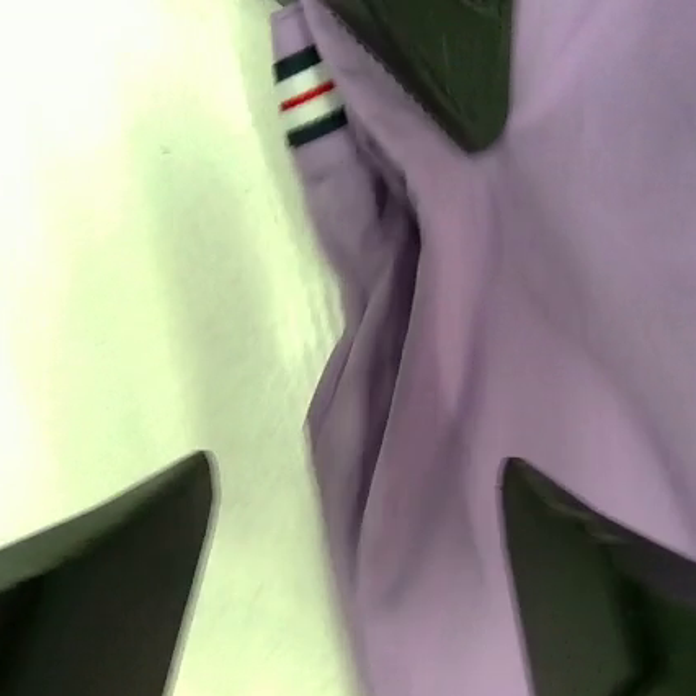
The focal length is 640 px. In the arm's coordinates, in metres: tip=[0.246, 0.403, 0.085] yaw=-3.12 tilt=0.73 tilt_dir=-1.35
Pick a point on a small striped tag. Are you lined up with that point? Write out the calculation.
Small striped tag: at (311, 107)
Spot straight below the gripper: (393, 424)
Error right in the picture ≈ -0.024 m
Error up in the picture ≈ 0.095 m
Picture right, in the arm's axes = (cos(yaw), sin(yaw)) = (cos(-3.12), sin(-3.12)) = (-1.000, -0.022)
Picture up, in the arm's axes = (-sin(yaw), cos(yaw)) = (0.022, -1.000)
Move = error right × picture right + error up × picture up = -0.024 × (-1.000, -0.022) + 0.095 × (0.022, -1.000) = (0.026, -0.094) m
Target = tip + move = (0.246, 0.403) + (0.026, -0.094) = (0.272, 0.309) m
Length of the move = √(0.026² + (-0.094)²) = 0.098 m
Lined up (within 0.02 m)? 0.098 ≥ 0.02, so no
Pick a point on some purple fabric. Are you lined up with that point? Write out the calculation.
Purple fabric: at (646, 298)
Spot straight below the gripper: (393, 424)
Error right in the picture ≈ 0.073 m
Error up in the picture ≈ 0.040 m
Picture right, in the arm's axes = (cos(yaw), sin(yaw)) = (cos(-3.12), sin(-3.12)) = (-1.000, -0.022)
Picture up, in the arm's axes = (-sin(yaw), cos(yaw)) = (0.022, -1.000)
Move = error right × picture right + error up × picture up = 0.073 × (-1.000, -0.022) + 0.040 × (0.022, -1.000) = (-0.072, -0.042) m
Target = tip + move = (0.246, 0.403) + (-0.072, -0.042) = (0.174, 0.361) m
Length of the move = √((-0.072)² + (-0.042)²) = 0.083 m
Lined up (within 0.02 m)? 0.083 ≥ 0.02, so no
